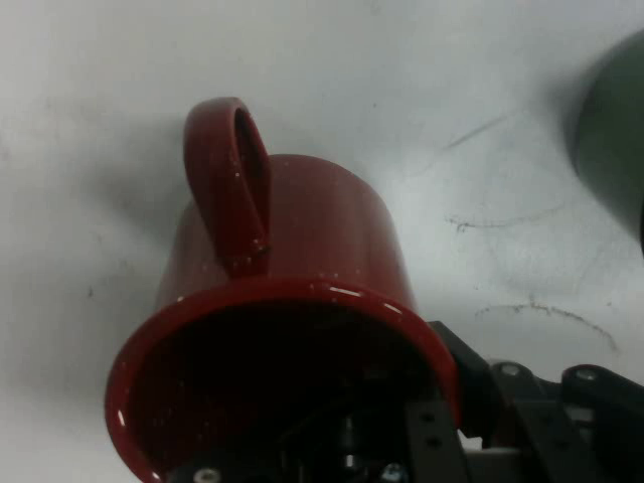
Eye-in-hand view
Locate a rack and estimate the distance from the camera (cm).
Not in the image.
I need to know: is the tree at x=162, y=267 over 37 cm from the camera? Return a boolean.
Not in frame.
